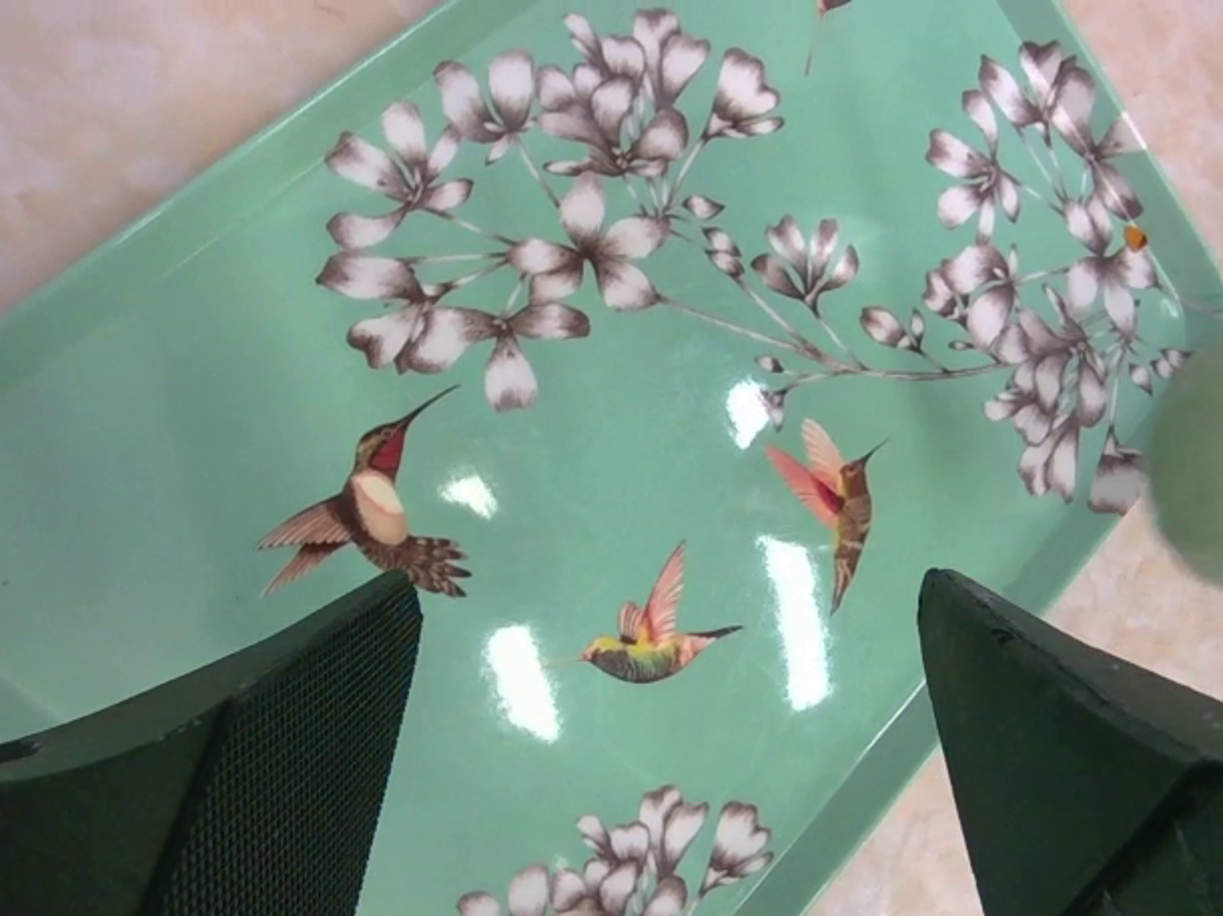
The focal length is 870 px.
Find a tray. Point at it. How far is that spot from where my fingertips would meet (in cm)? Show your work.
Where the fingertips would meet: at (667, 594), depth ≈ 14.9 cm
Tray: at (744, 321), depth ≈ 31.4 cm
Forward = object depth - fingertip depth = 31.4 - 14.9 = 16.5 cm
Right of the fingertips ≈ 2.8 cm
Down from the fingertips ≈ -7.7 cm
Straight-line distance = √(forward² + right² + down²) = √(16.5² + 2.8² + (-7.7)²) = 18.4 cm
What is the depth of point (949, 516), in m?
0.348
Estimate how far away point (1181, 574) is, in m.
0.399
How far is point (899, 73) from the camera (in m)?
0.339
